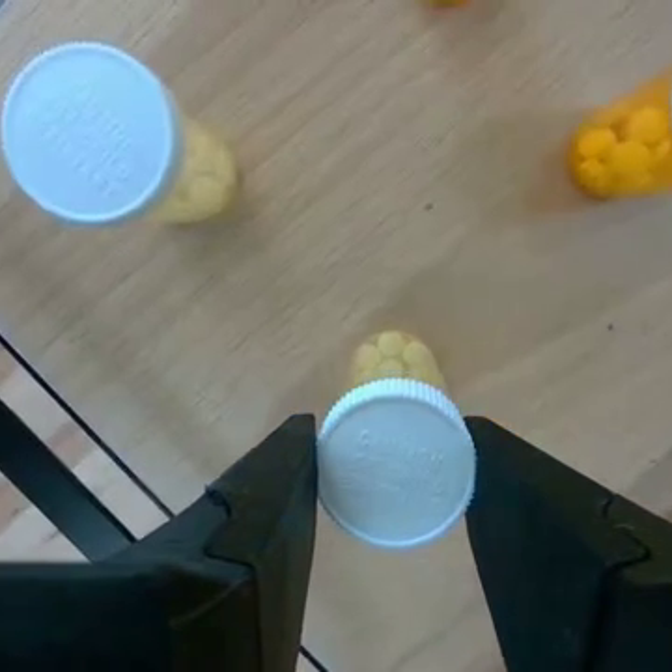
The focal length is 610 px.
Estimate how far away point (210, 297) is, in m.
0.154
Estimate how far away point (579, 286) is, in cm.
14.9
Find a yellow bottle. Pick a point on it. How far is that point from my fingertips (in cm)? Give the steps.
Where the fingertips would meet: at (399, 447), depth ≈ 11.0 cm
Yellow bottle: at (98, 137), depth ≈ 8.9 cm
Ahead = object depth − fingertip depth = 8.9 − 11.0 = -2.1 cm
Right of the fingertips ≈ -4.6 cm
Down from the fingertips ≈ -4.9 cm
Total distance = √(ahead² + right² + down²) = √((-2.1)² + (-4.6)² + (-4.9)²) = 7.0 cm
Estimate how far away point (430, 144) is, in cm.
14.5
